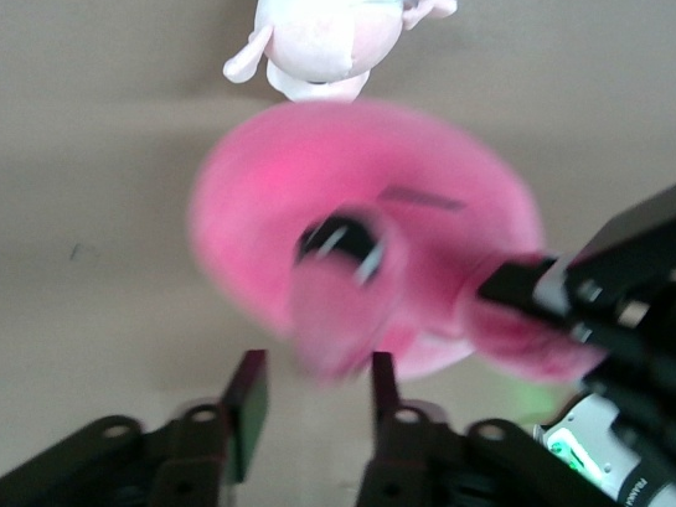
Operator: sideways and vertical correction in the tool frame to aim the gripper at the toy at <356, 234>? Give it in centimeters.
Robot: right 1.4 centimeters; up 4.7 centimeters
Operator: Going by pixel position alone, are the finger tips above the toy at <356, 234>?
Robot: no
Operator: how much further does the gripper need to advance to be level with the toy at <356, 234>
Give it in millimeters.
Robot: 68 millimeters
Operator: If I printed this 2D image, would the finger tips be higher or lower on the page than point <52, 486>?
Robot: higher
